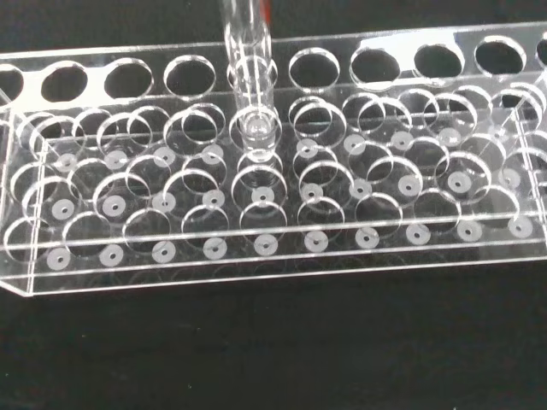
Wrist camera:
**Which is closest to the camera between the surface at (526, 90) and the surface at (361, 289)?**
Of the surface at (526, 90) and the surface at (361, 289), nearest the camera position is the surface at (526, 90).

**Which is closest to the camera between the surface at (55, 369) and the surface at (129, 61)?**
Of the surface at (55, 369) and the surface at (129, 61), nearest the camera position is the surface at (129, 61).

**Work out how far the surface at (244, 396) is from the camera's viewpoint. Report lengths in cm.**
The z-distance from the camera to the surface at (244, 396) is 22.6 centimeters.

